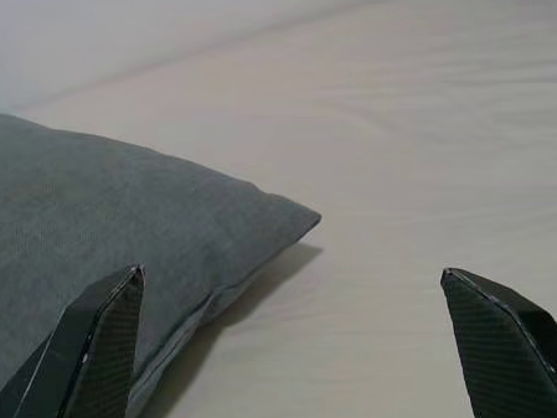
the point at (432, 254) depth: 32.2 centimeters.
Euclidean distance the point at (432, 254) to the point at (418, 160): 13.4 centimeters.
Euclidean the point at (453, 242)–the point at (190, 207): 17.2 centimeters.
